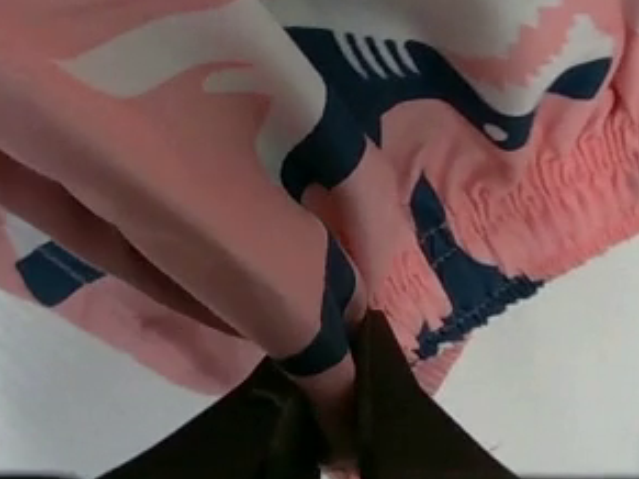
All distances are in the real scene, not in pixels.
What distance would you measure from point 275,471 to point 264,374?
0.100 ft

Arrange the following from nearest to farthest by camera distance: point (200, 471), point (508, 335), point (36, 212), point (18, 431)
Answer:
point (200, 471) → point (36, 212) → point (18, 431) → point (508, 335)

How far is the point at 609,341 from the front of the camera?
258 millimetres

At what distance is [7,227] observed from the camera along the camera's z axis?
5.73 inches

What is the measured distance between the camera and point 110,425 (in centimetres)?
19.7

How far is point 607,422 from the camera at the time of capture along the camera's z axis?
0.280 m

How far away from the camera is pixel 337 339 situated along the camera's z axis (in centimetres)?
13.0

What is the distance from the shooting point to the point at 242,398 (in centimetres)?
10.2

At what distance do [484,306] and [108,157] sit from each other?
8.2cm

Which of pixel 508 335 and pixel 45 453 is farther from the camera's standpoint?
pixel 508 335

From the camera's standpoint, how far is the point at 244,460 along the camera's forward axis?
0.084 metres

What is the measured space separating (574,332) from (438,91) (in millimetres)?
124

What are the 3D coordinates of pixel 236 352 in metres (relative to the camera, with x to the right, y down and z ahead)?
(-0.016, 0.022, 0.169)

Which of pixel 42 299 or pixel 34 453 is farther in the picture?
pixel 34 453

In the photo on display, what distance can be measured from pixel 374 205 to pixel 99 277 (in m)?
0.050

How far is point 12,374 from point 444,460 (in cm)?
12.3

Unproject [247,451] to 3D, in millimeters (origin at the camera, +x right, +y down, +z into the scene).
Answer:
(-7, 21, 86)

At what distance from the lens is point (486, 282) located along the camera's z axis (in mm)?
168

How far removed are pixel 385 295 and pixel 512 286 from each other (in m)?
0.029

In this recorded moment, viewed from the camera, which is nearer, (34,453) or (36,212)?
(36,212)

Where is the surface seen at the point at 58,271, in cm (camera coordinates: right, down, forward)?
(-4.5, 0.5, 15.3)

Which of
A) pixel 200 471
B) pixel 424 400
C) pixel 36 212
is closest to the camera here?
pixel 200 471

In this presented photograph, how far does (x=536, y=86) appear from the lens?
0.143 m
